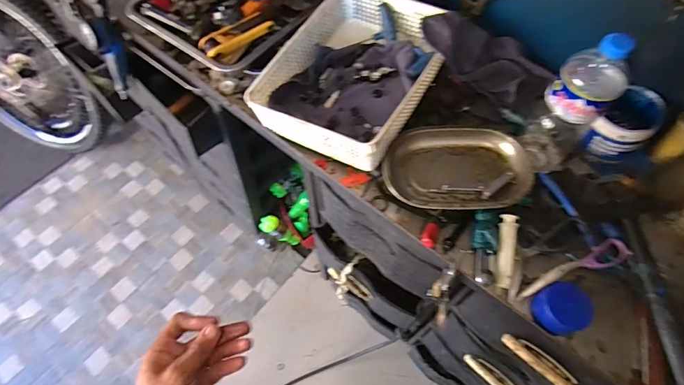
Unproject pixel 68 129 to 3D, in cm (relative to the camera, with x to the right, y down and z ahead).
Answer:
(-111.9, -25.8, 161.5)

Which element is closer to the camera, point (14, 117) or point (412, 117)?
point (412, 117)

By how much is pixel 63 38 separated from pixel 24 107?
21.48 inches

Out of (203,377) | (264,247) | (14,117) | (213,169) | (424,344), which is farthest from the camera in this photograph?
(14,117)

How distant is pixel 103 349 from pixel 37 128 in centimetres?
97.4

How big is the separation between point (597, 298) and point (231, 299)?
115.3 centimetres

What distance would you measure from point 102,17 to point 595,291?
1009 mm

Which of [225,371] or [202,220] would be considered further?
[202,220]

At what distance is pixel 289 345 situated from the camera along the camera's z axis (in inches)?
52.87

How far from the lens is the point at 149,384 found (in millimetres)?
400

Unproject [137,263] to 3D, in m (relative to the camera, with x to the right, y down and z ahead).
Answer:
(-0.753, 0.260, 1.461)

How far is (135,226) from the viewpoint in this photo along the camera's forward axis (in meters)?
1.53

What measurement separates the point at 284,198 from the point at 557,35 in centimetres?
97.0

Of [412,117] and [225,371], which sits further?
[412,117]

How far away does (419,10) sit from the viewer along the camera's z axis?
71.8 cm

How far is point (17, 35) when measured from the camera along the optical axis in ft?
4.93

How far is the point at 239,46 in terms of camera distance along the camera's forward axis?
68.4 cm

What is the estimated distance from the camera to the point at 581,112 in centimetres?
49.7

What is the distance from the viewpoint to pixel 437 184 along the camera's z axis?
0.61m

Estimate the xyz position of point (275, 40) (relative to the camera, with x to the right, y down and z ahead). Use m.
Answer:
(-0.120, -0.276, 0.706)

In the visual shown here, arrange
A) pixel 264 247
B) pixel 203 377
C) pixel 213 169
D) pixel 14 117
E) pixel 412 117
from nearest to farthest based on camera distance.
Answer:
pixel 203 377
pixel 412 117
pixel 213 169
pixel 264 247
pixel 14 117

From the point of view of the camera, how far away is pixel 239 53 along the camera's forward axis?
70.0 centimetres

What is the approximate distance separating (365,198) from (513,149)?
0.24m
